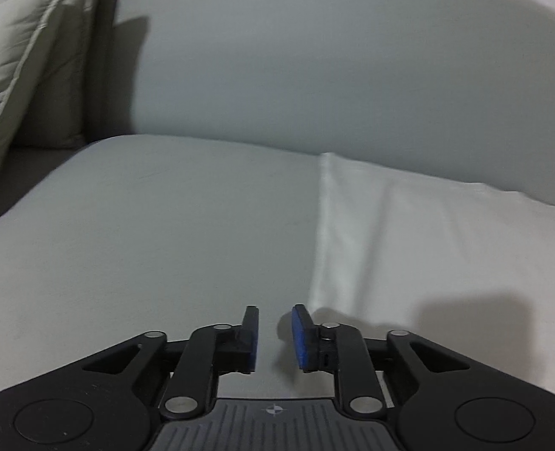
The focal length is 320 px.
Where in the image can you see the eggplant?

I'd need a view that shows the eggplant, and this one doesn't.

Point to a grey sofa seat, then give the depth in millimeters.

(146, 235), 264 millimeters

Locate the backrest and estimate the distance from the camera (millimeters).

(337, 66), 313 millimeters

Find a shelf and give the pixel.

This photo doesn't show any shelf.

